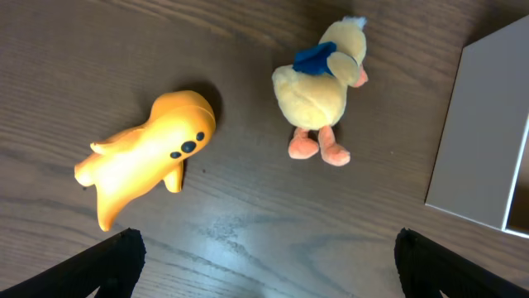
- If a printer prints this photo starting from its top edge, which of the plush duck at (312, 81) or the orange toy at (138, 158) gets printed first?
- the plush duck
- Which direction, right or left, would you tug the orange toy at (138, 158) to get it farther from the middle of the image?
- left
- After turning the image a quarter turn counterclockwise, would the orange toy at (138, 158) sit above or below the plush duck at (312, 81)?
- below
